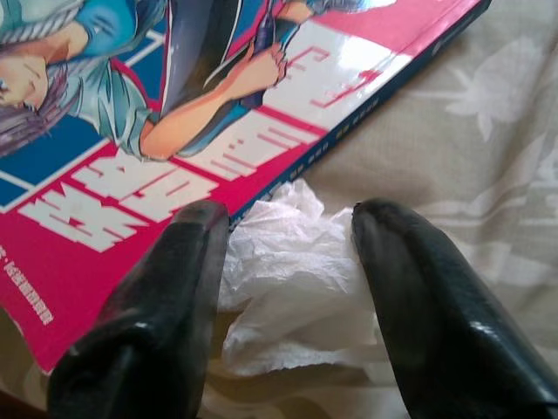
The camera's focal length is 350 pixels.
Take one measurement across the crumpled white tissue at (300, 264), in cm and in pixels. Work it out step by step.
Real size ≈ 5.9 cm
Opposite edges: (295, 181), (307, 365)
Size in pixels = √((307 - 295)² + (365 - 181)²) = 184 px
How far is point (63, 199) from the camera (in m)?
0.11
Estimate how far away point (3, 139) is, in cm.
11.6
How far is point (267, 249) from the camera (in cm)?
11.1
